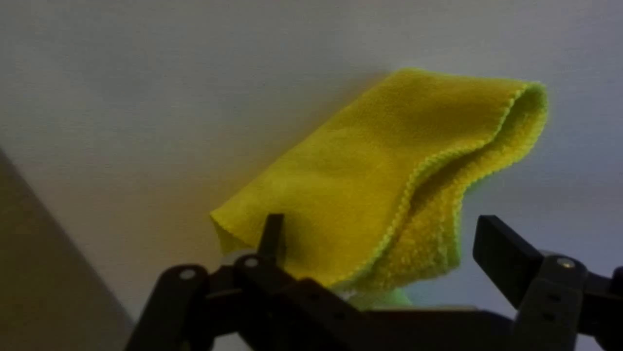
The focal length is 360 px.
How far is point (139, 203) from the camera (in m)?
0.237
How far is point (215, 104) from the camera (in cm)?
20.1
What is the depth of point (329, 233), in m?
0.159
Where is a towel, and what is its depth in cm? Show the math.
Pixel: (366, 185)
Endpoints: (339, 112), (457, 264)
Span in the image = sqrt((457 - 339)^2 + (264 - 112)^2) = 192 px
Physical span: about 9.0 cm
Depth = focal length * physical span / span in the image = 360 * 9.0 / 192 = 16.9 cm
